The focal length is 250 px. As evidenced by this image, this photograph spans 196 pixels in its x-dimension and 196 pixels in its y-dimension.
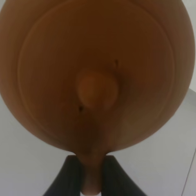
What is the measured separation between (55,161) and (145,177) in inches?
4.90

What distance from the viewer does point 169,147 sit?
0.34 metres

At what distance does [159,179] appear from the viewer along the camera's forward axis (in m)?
0.34

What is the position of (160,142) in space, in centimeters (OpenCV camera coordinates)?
(8.3, 5.9, 33.5)

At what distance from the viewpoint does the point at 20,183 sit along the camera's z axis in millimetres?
319

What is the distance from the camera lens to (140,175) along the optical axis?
1.117ft

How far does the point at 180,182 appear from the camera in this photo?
13.73 inches

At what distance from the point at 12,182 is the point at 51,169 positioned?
2.02 inches

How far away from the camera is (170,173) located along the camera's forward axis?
345 millimetres

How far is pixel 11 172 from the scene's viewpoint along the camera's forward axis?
0.31 metres

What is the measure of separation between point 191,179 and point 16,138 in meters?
0.24

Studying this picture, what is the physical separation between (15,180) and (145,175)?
0.564 ft

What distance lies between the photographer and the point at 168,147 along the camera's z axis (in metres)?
0.34

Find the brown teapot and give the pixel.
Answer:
(91,78)

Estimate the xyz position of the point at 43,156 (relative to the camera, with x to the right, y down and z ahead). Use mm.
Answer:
(-71, 76, 320)
